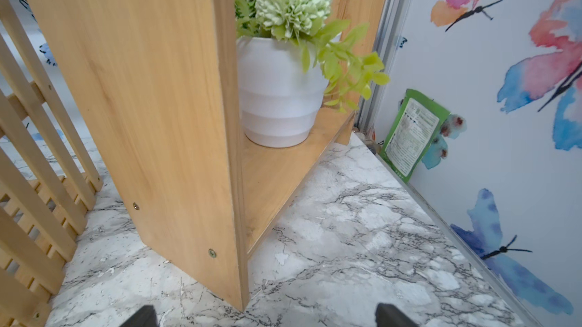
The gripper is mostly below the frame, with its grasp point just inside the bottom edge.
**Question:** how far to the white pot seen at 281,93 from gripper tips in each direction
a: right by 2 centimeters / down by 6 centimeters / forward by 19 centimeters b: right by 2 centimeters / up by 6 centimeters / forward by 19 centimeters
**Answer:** b

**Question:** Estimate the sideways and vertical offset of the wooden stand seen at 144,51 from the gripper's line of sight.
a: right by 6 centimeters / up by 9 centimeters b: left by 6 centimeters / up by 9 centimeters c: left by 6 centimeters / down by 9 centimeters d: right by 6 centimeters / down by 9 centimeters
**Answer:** b

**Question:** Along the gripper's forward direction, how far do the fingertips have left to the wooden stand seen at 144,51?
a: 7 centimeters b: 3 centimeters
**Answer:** a

